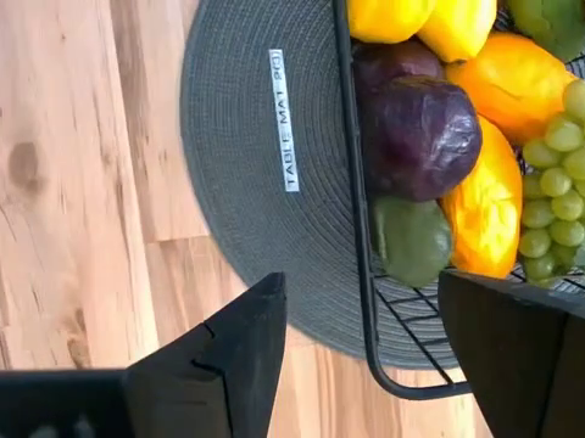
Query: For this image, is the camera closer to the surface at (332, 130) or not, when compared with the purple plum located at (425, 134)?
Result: No
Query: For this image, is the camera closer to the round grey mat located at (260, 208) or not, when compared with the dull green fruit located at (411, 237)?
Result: No
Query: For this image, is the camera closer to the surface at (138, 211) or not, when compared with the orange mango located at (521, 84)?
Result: No
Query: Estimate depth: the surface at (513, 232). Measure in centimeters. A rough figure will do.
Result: 24 centimeters
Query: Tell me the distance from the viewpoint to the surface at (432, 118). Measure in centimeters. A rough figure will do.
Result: 19 centimeters
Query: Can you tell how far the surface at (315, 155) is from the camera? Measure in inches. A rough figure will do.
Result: 11 inches
